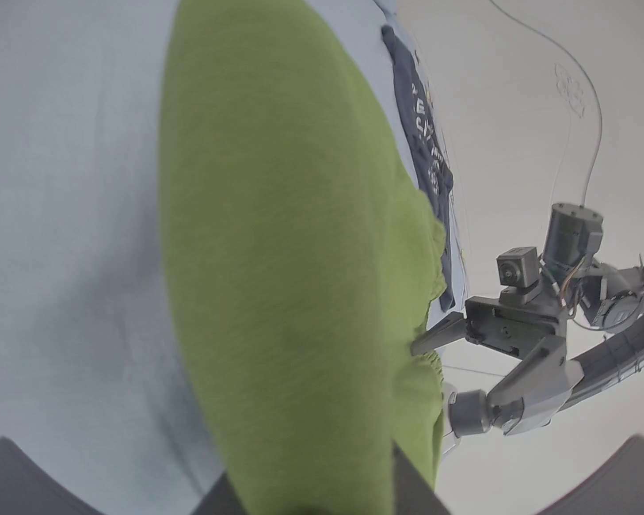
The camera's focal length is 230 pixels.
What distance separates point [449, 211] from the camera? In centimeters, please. Point [449, 211] is at a depth of 64.1 cm.
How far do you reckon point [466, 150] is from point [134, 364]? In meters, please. As the crow flies, point [466, 150] to point [134, 364] is 0.970 m.
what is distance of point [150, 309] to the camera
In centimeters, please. The estimated depth of point [150, 309] from the camera is 6.8 cm.
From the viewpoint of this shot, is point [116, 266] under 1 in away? no
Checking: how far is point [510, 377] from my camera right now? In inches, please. In this image, the depth of point [510, 377] is roughly 4.3 in.
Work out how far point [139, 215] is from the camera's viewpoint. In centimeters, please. Point [139, 215] sits 6.7 cm from the camera.
